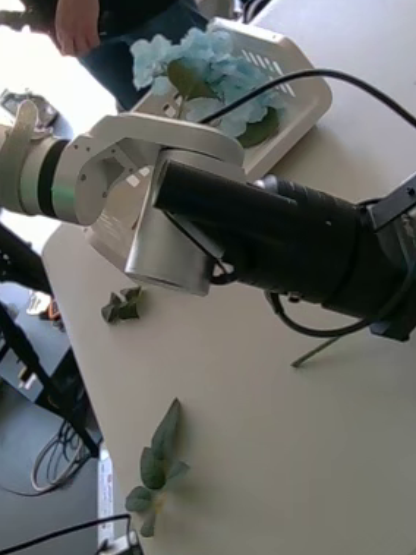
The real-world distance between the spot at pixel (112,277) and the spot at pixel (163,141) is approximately 51 centimeters.
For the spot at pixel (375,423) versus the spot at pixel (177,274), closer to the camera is the spot at pixel (177,274).
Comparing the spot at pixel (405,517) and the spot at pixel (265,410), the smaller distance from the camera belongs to the spot at pixel (405,517).
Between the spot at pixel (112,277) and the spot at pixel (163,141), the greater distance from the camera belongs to the spot at pixel (112,277).
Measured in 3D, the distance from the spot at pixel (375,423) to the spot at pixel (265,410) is 12 centimeters.
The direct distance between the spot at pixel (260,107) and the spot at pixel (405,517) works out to 56 centimeters.
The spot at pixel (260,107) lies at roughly 80 centimeters from the camera.
